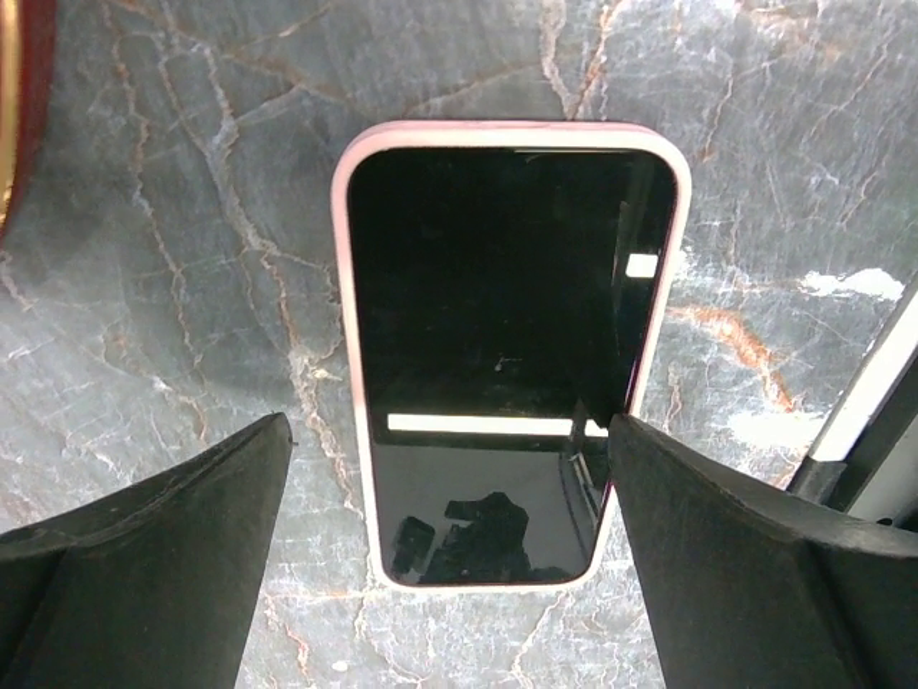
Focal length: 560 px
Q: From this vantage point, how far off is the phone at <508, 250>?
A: Close to 12.4 centimeters.
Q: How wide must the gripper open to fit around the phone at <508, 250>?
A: Probably around 7.5 centimeters.
